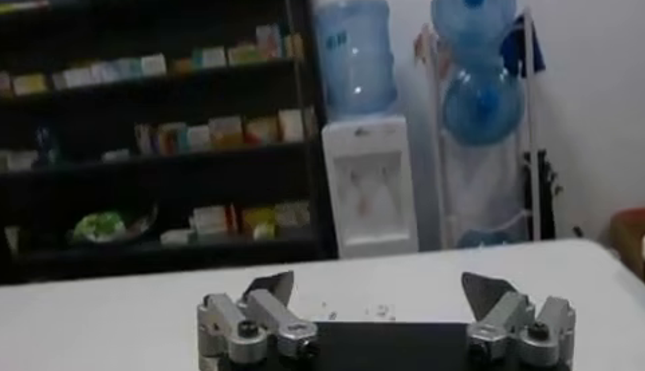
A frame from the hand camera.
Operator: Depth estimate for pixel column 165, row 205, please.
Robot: around 2.02 metres
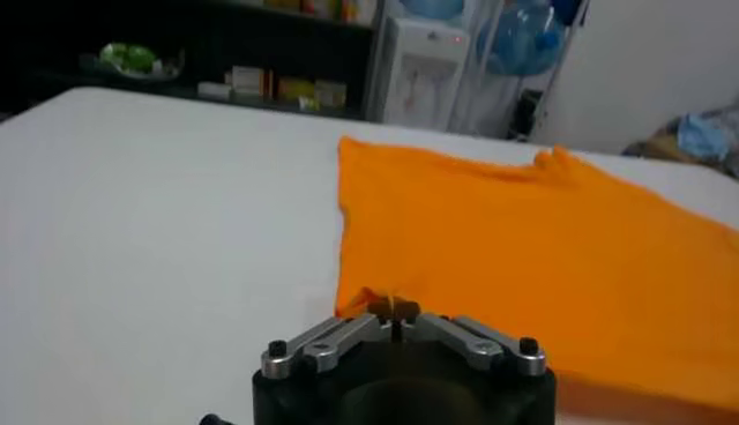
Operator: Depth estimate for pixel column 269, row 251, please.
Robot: around 0.34 metres
